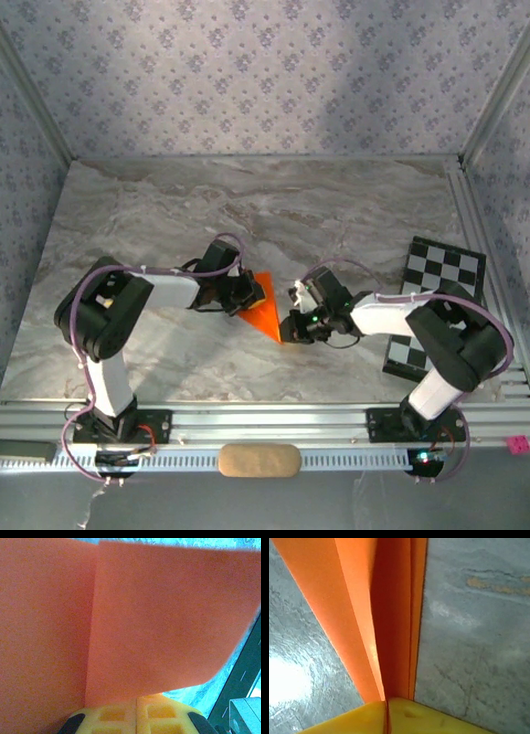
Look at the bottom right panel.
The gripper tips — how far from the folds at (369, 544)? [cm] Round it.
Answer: 5 centimeters
